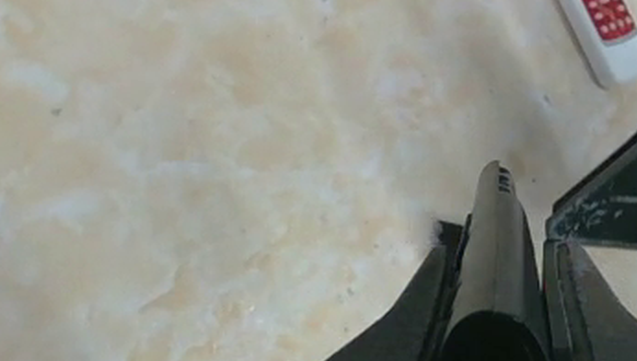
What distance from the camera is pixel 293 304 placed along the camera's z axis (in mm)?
395

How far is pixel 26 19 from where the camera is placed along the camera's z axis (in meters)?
0.38

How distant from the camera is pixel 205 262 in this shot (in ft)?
1.26

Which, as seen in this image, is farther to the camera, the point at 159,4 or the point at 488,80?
the point at 488,80

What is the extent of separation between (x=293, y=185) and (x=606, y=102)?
24.4 centimetres

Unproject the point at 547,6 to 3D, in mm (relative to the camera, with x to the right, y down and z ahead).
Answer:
(156, -120, 528)

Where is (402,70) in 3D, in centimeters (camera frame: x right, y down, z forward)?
(4.9, -6.3, 46.0)

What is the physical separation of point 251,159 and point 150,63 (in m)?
0.06

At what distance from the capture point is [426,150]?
0.45 meters

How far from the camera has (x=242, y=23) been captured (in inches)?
16.80

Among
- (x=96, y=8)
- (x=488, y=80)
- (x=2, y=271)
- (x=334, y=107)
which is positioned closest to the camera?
(x=2, y=271)

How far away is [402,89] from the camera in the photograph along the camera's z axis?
0.46 metres

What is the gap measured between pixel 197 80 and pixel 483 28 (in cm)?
18.8

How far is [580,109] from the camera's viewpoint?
51.3cm

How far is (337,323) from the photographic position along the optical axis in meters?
0.40

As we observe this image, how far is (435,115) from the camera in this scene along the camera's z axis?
462 millimetres

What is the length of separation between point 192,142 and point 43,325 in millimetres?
101

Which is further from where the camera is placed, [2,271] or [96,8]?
[96,8]

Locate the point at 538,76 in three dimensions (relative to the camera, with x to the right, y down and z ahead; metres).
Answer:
(0.143, -0.068, 0.506)

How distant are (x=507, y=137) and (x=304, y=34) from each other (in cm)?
13.8

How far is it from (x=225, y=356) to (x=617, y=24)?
1.135 feet

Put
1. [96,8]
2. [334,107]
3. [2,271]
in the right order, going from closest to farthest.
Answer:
[2,271] < [96,8] < [334,107]

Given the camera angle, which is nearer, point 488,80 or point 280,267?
point 280,267
